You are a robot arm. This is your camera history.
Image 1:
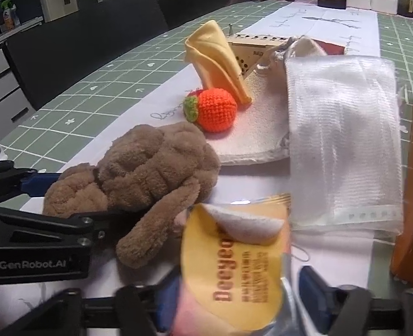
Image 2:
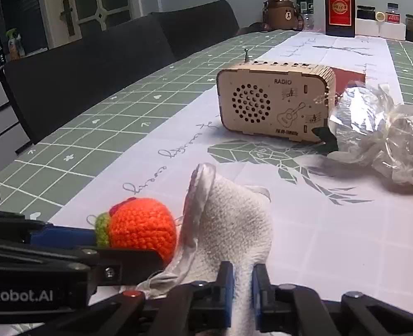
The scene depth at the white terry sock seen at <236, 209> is 5.9in.
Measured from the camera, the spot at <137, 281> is 5.9in away.
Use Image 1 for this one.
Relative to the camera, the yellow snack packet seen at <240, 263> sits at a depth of 4.9in.
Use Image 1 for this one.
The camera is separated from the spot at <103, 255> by 8.3in.
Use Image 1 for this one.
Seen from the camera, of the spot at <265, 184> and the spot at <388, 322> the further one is the spot at <265, 184>.
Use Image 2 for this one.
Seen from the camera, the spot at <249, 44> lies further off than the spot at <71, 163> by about 18.6in.
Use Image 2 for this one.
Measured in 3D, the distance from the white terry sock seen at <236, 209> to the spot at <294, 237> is 2.8in.
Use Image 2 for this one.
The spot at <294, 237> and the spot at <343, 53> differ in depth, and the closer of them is the spot at <294, 237>.
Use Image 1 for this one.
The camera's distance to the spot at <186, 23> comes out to 30.3in.
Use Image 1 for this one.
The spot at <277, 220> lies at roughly 5.2in from the camera.
